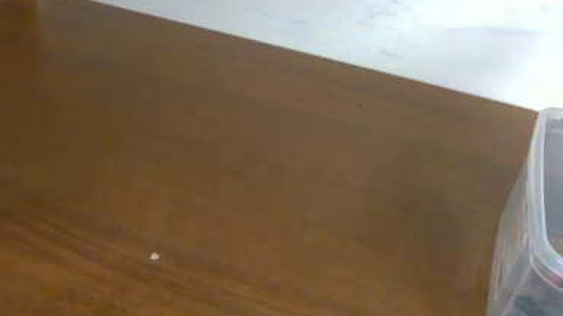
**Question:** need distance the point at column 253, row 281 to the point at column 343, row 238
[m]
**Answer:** 0.084

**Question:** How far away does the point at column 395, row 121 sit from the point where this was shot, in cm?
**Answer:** 53.4

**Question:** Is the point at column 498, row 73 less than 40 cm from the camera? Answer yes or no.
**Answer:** No.

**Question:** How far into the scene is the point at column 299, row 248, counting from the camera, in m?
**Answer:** 0.358

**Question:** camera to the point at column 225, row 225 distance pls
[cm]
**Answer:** 36.9

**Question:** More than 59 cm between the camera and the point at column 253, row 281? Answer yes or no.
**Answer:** No.

